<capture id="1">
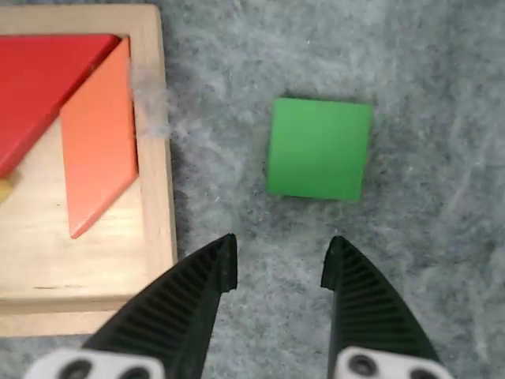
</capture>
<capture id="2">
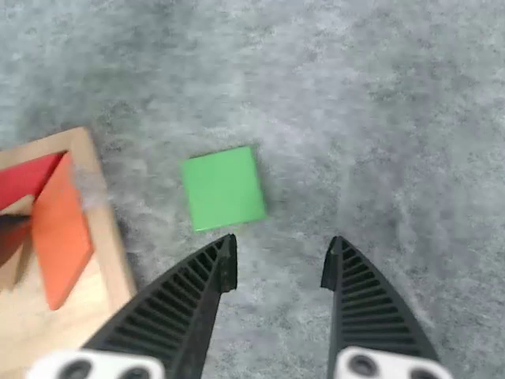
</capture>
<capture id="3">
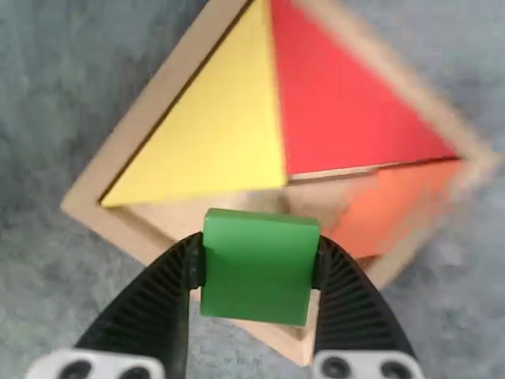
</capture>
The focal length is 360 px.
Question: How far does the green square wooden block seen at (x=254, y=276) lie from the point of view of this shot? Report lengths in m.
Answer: 0.119

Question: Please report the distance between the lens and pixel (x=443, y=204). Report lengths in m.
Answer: 0.159

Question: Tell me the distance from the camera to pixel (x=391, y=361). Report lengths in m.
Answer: 0.076

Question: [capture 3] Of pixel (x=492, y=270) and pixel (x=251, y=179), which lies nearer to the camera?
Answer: pixel (x=251, y=179)

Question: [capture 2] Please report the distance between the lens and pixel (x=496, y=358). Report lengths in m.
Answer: 0.166

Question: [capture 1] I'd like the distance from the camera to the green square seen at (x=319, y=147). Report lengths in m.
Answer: 0.138

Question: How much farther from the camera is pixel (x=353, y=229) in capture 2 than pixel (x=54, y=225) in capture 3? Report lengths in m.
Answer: 0.026

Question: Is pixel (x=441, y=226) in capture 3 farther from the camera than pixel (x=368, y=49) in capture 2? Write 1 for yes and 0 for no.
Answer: 0

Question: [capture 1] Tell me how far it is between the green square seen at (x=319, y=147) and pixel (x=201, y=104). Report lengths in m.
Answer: 0.050

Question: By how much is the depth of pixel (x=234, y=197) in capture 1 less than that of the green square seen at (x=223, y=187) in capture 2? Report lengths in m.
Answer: 0.026

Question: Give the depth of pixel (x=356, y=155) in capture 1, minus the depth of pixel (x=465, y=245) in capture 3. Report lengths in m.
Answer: -0.032

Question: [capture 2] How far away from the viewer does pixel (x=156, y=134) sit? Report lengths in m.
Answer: 0.192

